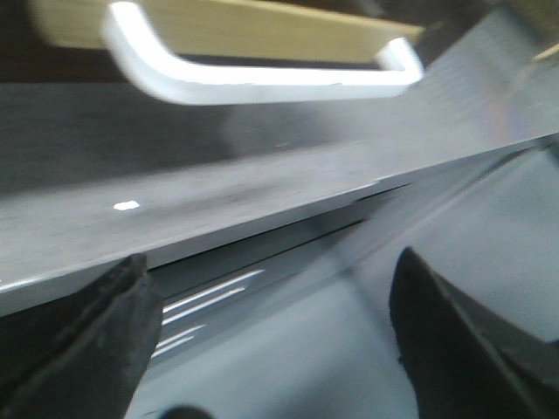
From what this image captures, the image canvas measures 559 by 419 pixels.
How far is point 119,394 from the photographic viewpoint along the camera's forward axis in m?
0.090

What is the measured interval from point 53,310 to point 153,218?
0.629 ft

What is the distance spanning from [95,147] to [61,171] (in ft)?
0.093

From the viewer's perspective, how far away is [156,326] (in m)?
0.107

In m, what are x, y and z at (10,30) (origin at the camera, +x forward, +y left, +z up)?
(0.125, 0.078, 0.046)

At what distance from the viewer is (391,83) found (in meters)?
0.200

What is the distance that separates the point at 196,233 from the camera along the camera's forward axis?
27.8cm

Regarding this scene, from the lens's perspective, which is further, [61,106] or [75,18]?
[61,106]

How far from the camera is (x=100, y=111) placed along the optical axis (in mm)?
294

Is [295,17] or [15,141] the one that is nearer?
[295,17]

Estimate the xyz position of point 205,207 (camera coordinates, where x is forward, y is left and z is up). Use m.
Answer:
(0.292, 0.051, -0.012)

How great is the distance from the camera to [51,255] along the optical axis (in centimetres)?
22.6

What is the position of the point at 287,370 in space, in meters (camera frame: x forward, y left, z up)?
(1.027, -0.018, -0.431)

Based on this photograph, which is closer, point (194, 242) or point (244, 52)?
point (244, 52)

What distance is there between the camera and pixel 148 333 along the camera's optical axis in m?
0.102

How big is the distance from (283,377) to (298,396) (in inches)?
2.15

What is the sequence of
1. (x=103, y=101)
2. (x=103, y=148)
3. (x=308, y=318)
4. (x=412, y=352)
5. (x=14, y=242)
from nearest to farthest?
(x=412, y=352)
(x=14, y=242)
(x=103, y=148)
(x=103, y=101)
(x=308, y=318)

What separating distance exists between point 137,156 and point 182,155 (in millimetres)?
32

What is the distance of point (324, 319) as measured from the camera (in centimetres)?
113.7

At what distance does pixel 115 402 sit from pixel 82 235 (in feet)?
0.557

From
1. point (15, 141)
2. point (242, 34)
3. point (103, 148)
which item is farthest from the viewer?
point (103, 148)

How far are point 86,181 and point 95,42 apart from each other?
139 millimetres

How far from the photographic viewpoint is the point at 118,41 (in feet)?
0.459
